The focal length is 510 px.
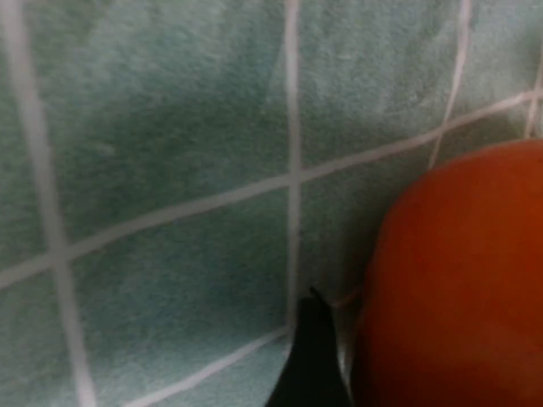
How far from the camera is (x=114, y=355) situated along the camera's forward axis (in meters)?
0.10

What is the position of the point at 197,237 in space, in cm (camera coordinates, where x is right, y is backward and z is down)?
(-1.5, -10.2, 0.7)

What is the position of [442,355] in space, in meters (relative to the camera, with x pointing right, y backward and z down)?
(0.030, -0.091, 0.027)

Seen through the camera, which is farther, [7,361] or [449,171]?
[449,171]

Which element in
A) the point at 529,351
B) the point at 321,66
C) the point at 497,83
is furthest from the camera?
the point at 497,83

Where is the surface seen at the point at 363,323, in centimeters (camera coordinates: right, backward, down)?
(2.0, -11.1, 2.6)

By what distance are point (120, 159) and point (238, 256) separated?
0.115 ft

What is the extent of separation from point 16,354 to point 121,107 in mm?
46

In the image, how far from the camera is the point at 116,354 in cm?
9.9

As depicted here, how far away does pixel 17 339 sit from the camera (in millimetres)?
86

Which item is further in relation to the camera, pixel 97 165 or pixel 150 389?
pixel 150 389

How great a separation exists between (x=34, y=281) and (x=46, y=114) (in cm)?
2.8

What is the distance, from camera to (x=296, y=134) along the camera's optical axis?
108mm

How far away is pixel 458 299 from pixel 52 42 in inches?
3.15

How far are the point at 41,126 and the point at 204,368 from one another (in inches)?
2.53

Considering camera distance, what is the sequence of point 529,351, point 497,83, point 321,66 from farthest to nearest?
point 497,83 → point 321,66 → point 529,351

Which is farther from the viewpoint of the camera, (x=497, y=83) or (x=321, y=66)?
(x=497, y=83)

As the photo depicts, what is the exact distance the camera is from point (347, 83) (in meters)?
0.11

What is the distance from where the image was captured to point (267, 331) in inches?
4.84

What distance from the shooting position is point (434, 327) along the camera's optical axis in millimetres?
94

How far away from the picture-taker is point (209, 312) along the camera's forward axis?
110 millimetres

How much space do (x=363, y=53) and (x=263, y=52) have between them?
0.03 metres

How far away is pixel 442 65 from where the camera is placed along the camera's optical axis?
0.421 ft
